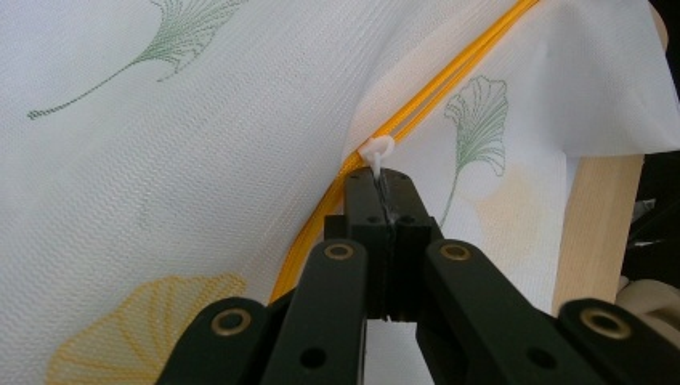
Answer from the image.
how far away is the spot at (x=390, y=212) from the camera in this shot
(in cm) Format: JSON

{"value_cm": 9}

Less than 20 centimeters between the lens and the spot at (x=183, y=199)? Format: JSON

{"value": true}

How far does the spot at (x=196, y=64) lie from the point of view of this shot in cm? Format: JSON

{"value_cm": 11}

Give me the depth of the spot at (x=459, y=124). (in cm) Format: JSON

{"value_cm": 16}

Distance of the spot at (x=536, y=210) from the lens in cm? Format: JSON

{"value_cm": 16}

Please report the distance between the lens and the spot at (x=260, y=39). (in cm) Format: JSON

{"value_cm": 12}

